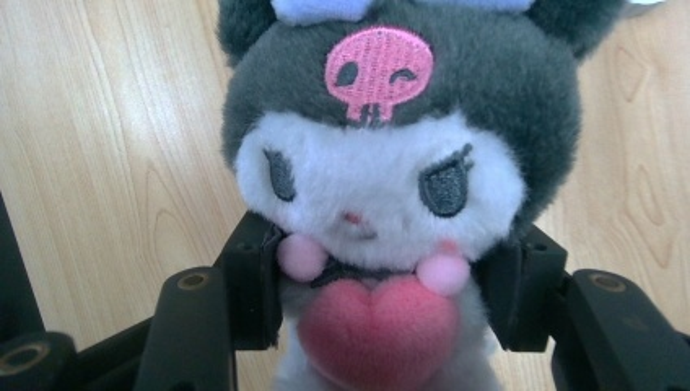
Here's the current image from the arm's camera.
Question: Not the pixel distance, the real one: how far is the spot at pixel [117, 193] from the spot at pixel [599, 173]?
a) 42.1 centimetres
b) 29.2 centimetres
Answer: b) 29.2 centimetres

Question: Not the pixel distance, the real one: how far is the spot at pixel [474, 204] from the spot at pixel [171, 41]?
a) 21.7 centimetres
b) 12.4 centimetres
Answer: a) 21.7 centimetres

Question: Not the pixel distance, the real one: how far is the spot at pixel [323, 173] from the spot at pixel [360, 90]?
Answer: 1.7 centimetres

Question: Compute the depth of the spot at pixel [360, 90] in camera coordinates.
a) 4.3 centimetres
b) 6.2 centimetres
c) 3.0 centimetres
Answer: b) 6.2 centimetres

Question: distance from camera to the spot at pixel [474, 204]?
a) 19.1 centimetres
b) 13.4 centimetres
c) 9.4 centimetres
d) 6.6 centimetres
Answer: d) 6.6 centimetres

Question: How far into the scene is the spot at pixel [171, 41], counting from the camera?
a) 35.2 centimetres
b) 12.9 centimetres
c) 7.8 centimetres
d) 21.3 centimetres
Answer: d) 21.3 centimetres

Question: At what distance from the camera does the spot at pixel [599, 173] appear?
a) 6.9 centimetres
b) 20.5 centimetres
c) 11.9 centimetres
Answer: b) 20.5 centimetres

